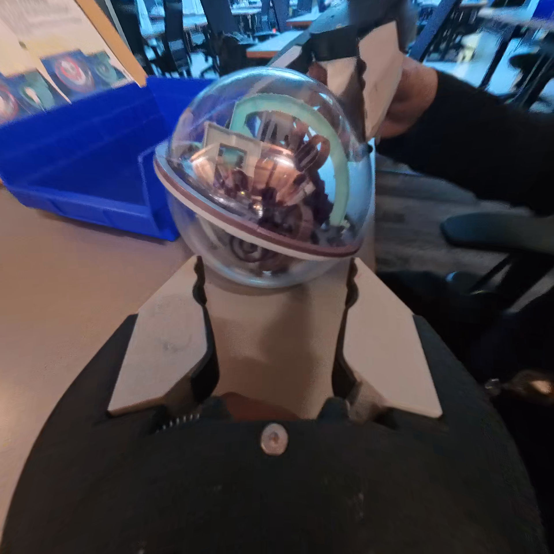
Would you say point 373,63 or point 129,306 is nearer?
point 373,63

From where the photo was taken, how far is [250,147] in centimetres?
12.9

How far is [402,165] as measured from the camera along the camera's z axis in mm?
1938

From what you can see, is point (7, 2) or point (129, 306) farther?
point (7, 2)

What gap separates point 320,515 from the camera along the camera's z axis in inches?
1.58

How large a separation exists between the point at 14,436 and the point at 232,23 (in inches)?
110.23

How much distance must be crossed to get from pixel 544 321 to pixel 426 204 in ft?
5.29

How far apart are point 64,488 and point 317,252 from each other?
0.387 ft

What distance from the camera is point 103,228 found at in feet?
0.98

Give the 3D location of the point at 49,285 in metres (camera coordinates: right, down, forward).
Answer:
(-0.236, 0.009, 0.241)

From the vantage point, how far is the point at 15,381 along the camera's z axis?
179mm

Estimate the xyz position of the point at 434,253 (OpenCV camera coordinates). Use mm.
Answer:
(879, -132, 1300)

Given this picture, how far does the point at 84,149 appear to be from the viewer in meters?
0.33

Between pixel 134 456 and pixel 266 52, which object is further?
pixel 266 52

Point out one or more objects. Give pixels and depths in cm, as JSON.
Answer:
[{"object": "printed sheet", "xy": [45, 60], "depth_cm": 32.7}, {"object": "tan table", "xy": [60, 284], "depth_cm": 24.0}, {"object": "blue bin", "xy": [90, 168], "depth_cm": 34.4}, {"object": "maze ball", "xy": [263, 179], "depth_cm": 12.6}]

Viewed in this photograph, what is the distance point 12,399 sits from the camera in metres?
0.17

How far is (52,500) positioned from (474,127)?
39.5cm

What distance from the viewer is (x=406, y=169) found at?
189.7cm
